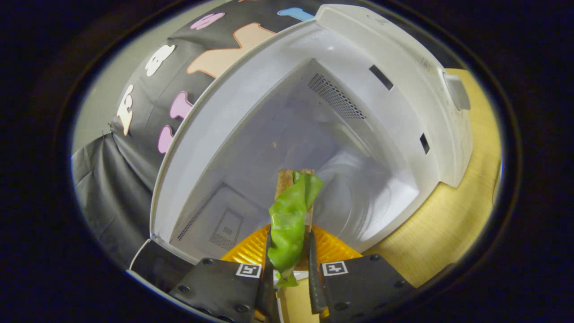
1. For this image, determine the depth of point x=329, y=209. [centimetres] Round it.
21 cm
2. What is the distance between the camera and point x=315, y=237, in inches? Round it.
4 in
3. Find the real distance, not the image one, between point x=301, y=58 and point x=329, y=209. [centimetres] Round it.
22 cm
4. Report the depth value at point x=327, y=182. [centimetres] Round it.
27 cm
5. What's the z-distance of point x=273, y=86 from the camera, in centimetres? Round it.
7 cm
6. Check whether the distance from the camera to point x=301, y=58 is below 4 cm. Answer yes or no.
no
